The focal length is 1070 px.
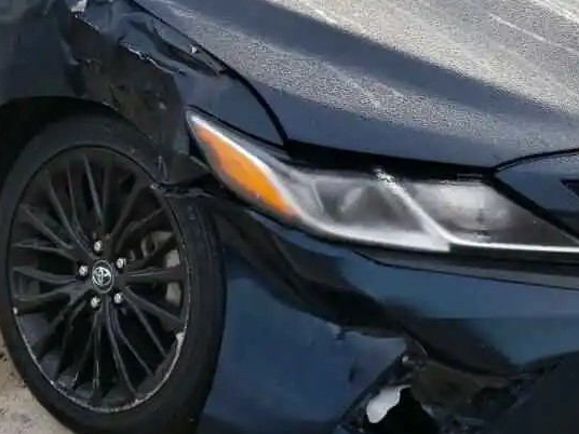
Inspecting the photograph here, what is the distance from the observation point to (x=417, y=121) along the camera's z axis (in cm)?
173

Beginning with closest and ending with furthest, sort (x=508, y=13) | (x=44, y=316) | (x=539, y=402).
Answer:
(x=539, y=402), (x=508, y=13), (x=44, y=316)

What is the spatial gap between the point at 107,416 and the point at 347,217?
0.81 m

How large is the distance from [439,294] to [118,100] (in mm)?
714

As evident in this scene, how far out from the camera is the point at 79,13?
2.05 m

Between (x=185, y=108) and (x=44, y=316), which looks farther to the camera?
(x=44, y=316)

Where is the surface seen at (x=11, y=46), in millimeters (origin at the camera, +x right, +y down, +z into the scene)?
(-579, -354, 2208)

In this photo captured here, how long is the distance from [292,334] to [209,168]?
309 mm

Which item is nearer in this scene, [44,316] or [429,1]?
[429,1]

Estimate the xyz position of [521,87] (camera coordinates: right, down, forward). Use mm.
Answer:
(391, -218, 1792)

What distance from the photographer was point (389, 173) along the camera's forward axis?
173cm

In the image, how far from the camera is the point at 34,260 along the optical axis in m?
2.37

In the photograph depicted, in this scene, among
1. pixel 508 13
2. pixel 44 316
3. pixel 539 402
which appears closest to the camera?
pixel 539 402

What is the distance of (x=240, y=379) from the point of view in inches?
73.1

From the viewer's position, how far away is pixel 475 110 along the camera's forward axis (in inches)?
69.0

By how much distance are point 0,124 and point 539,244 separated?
4.05 feet

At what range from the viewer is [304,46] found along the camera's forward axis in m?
1.85

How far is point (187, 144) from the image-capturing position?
1.84 m

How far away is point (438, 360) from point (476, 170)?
305 mm

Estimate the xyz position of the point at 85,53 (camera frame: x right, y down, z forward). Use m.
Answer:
(-0.39, -0.31, 2.03)

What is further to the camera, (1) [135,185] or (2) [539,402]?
(1) [135,185]

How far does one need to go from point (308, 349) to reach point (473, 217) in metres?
0.34

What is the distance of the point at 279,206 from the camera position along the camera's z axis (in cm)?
175
